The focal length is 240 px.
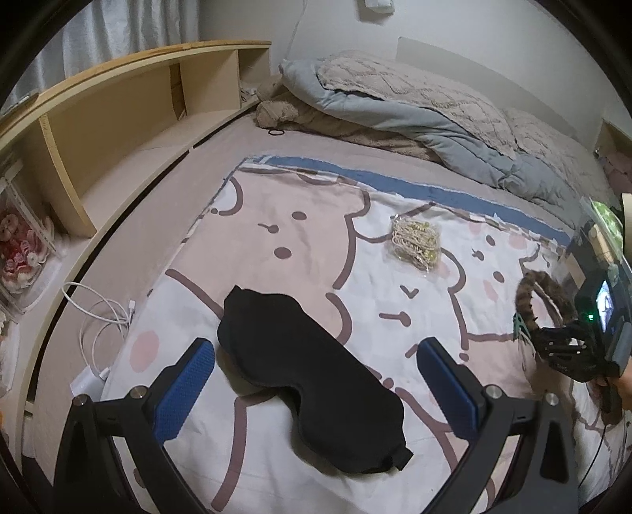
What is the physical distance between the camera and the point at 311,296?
296 millimetres

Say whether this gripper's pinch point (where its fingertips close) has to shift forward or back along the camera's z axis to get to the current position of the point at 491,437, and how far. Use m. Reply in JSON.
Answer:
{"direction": "back", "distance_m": 0.088}

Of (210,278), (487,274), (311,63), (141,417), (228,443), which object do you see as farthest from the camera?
(311,63)

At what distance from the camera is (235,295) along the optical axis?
0.246 metres

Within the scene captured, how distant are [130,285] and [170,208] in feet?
0.565

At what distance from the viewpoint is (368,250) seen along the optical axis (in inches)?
13.88

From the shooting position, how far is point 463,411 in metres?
0.062

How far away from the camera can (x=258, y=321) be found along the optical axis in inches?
9.02

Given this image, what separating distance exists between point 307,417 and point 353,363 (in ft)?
0.224

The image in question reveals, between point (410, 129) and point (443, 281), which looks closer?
point (443, 281)

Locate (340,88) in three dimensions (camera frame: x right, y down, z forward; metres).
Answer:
(0.071, -0.494, 0.523)

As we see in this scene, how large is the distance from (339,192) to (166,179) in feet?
1.258

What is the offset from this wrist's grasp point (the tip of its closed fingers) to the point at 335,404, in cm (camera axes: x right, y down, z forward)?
(1.8, 7.8, 5.4)

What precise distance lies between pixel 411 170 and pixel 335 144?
0.213m

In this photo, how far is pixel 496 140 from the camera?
495mm

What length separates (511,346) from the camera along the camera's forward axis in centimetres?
24.8

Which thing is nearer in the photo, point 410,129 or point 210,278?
point 210,278

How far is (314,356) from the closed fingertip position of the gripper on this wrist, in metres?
0.094

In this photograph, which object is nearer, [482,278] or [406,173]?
[482,278]

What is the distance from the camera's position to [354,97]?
527 millimetres

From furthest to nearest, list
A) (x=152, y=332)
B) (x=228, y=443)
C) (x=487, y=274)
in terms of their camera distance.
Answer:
(x=487, y=274) > (x=152, y=332) > (x=228, y=443)

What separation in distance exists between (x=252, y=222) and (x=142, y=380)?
0.268 m

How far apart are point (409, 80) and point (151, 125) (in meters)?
0.848

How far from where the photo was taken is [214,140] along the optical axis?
591 mm

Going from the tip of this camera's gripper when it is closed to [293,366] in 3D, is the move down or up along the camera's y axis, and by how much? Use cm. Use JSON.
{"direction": "down", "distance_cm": 4.9}

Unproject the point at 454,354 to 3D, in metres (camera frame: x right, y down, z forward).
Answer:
(0.170, 0.101, 0.249)

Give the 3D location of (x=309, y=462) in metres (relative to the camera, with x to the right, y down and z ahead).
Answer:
(-0.004, 0.170, 0.168)
